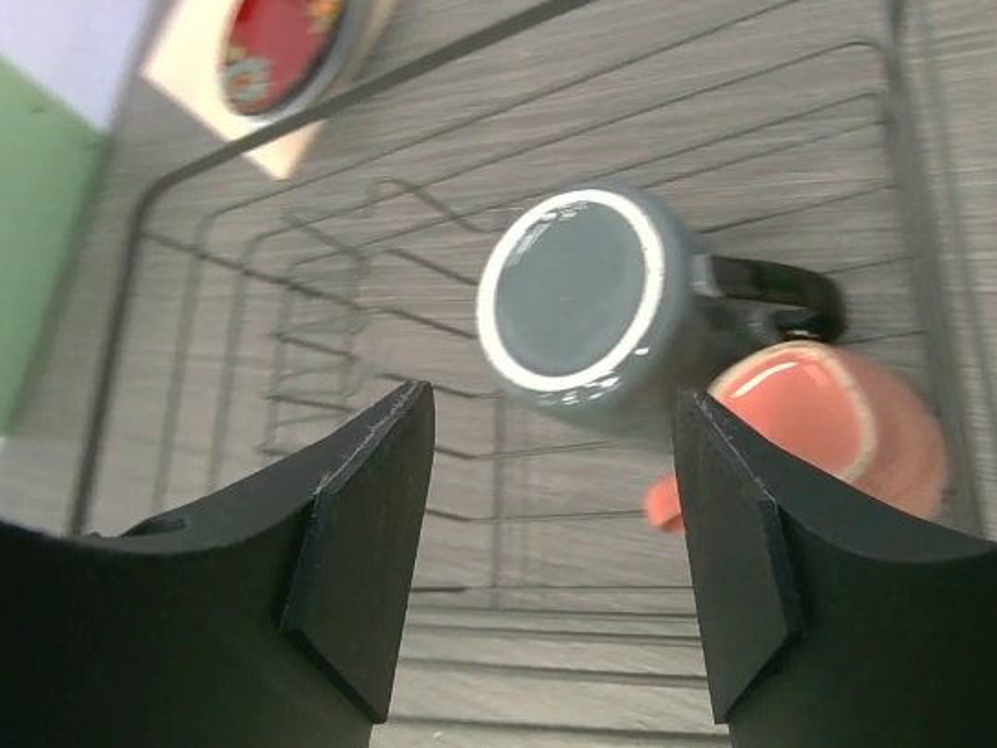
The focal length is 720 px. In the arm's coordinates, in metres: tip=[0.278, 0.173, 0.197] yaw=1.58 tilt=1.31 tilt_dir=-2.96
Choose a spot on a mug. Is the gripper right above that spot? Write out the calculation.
Mug: pixel (606, 311)
Going straight down, the gripper lands at: (790, 505)
Error right in the picture ~ -0.022 m
Error up in the picture ~ 0.049 m
Picture right, in the arm's axes = (cos(yaw), sin(yaw)) = (cos(1.58), sin(1.58)) = (-0.009, 1.000)
Picture up, in the arm's axes = (-sin(yaw), cos(yaw)) = (-1.000, -0.009)
Move = error right * picture right + error up * picture up = -0.022 * (-0.009, 1.000) + 0.049 * (-1.000, -0.009) = (-0.049, -0.022) m
Target = tip + move = (0.278, 0.173) + (-0.049, -0.022) = (0.229, 0.151) m
Distance to move = sqrt((-0.049)**2 + (-0.022)**2) = 0.054 m
Lined up (within 0.02 m)? 0.054 >= 0.02, so no
